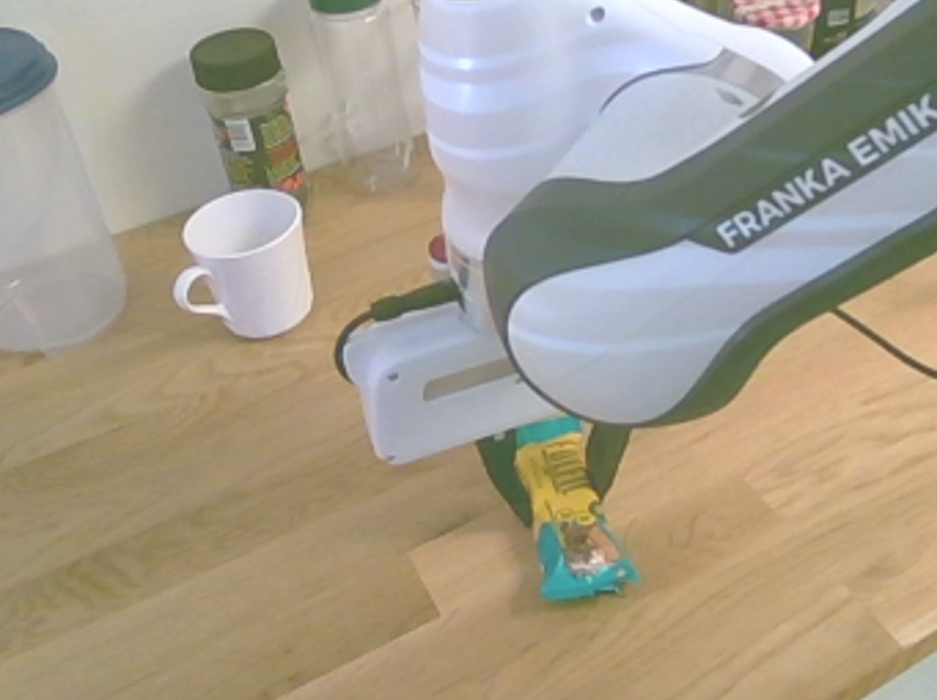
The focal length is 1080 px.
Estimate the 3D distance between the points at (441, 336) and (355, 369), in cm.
4.6
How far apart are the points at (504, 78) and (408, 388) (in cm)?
17.8
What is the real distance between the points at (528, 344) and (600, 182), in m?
0.060
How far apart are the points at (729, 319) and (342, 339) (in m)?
0.235
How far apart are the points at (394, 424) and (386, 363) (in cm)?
4.0
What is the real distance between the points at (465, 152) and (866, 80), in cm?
20.0
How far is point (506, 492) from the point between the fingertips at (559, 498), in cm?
5.0
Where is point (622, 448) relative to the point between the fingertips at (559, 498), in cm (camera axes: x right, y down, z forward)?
3.6, -3.4, -2.4
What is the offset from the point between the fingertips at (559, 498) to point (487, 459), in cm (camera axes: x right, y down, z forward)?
-3.8, -3.5, -6.1
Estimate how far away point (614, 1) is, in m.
0.409
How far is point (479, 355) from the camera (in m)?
0.525
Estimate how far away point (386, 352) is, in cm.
50.9
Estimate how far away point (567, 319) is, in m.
0.347
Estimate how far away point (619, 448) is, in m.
0.618
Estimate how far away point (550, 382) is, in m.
0.369
